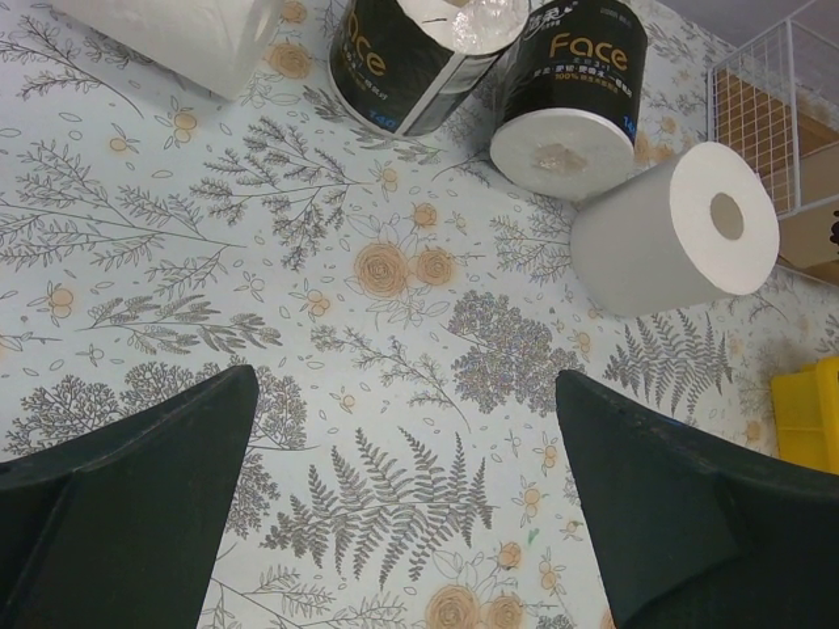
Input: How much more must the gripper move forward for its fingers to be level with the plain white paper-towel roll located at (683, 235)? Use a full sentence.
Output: The approach depth from the fingertips to the plain white paper-towel roll located at (683, 235) is about 17.7cm.
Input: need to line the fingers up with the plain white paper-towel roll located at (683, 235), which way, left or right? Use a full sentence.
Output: To reach the plain white paper-towel roll located at (683, 235), the hand has to go right.
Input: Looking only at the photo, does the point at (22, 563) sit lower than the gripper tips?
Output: Yes.
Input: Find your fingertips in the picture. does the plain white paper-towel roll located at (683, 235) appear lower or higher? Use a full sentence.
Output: In the picture, the plain white paper-towel roll located at (683, 235) appears higher than the fingertips.
